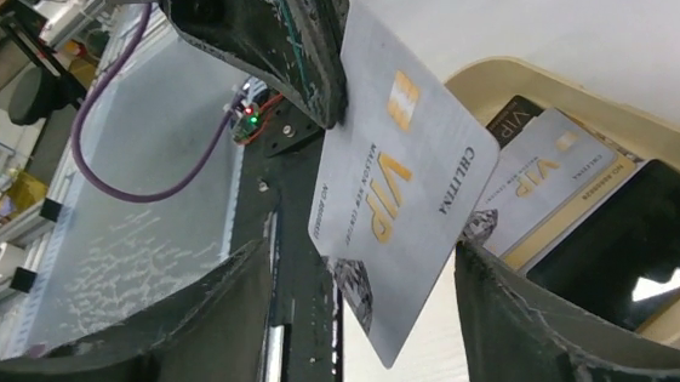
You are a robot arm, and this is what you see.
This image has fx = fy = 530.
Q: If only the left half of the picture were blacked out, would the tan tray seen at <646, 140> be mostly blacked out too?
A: no
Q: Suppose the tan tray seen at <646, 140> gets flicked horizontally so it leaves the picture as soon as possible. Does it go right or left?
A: right
